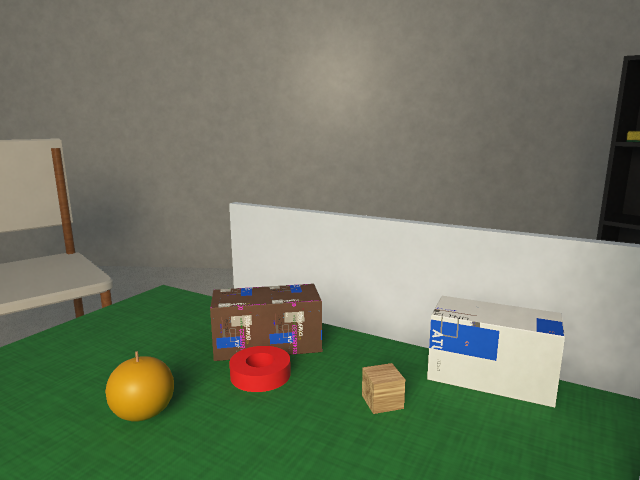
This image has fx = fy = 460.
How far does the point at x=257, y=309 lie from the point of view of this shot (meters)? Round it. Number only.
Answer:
0.55
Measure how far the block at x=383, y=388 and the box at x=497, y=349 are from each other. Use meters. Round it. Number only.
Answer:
0.13
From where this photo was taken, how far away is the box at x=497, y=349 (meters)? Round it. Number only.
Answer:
0.47
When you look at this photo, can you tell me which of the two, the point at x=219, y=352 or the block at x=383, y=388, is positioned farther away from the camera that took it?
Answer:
point at x=219, y=352
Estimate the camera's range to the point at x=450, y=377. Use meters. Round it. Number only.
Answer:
0.50
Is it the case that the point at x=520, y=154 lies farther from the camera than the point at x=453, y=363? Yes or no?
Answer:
yes
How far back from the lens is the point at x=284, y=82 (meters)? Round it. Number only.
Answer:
2.61
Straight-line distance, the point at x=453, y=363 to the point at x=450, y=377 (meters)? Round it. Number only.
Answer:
0.02
